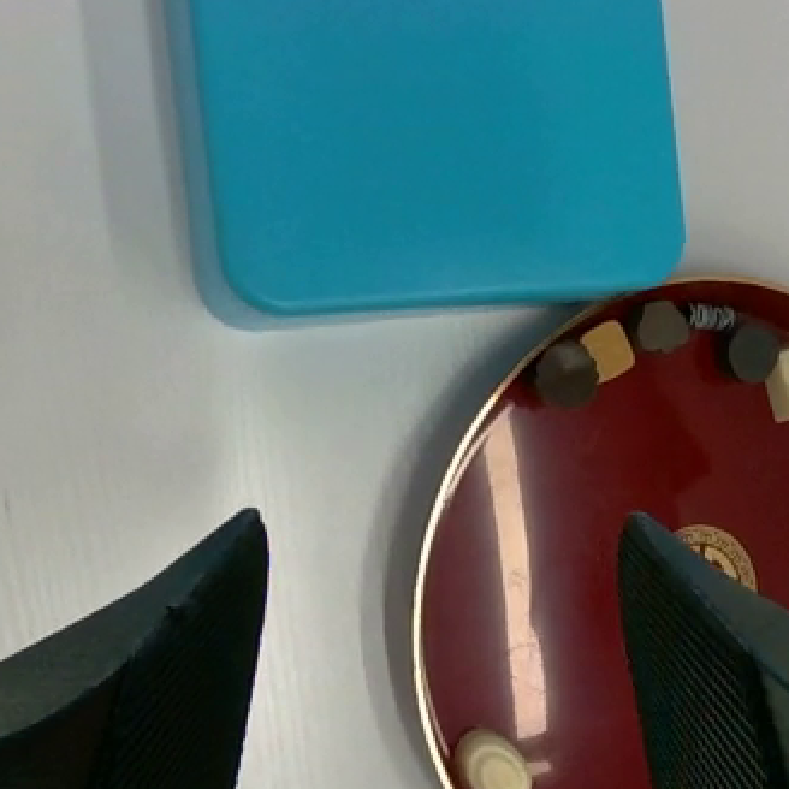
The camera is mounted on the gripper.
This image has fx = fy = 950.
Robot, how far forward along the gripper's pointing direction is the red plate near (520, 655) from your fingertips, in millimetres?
102 mm
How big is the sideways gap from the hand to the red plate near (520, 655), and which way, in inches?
right by 1.2 in
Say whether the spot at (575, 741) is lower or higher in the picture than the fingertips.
lower
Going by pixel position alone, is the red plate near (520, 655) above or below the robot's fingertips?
below
